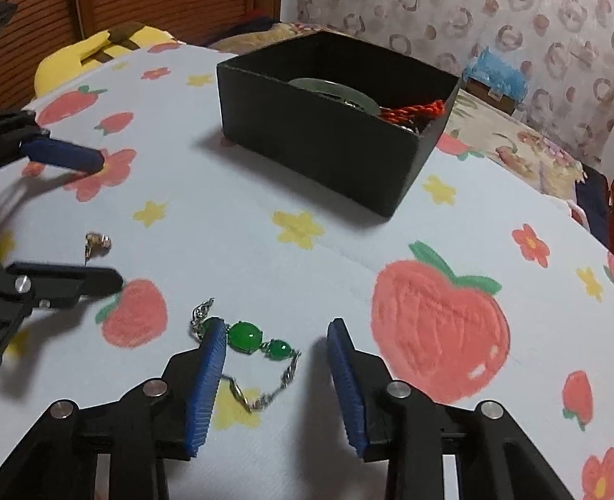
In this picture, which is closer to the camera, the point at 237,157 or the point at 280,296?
the point at 280,296

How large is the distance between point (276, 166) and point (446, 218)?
0.366ft

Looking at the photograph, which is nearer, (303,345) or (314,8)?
(303,345)

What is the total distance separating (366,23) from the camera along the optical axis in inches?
65.34

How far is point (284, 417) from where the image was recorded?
111 millimetres

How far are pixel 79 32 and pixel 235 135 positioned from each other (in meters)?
0.856

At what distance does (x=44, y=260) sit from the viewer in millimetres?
136

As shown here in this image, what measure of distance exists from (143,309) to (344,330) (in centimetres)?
8.9

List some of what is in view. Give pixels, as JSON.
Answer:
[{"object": "pale green bangle", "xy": [333, 88]}]

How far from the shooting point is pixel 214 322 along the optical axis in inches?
4.48

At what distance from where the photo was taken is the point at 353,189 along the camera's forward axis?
178mm

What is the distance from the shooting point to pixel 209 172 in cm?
18.8

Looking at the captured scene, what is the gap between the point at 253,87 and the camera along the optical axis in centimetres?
16.4

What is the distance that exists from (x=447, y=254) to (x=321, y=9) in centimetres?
226.0

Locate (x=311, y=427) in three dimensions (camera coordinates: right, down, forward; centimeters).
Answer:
(0.3, 6.8, 10.9)

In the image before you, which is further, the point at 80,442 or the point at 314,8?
the point at 314,8

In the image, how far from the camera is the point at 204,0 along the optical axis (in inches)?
32.84

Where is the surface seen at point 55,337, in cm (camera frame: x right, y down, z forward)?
(-11.8, 4.2, 11.3)
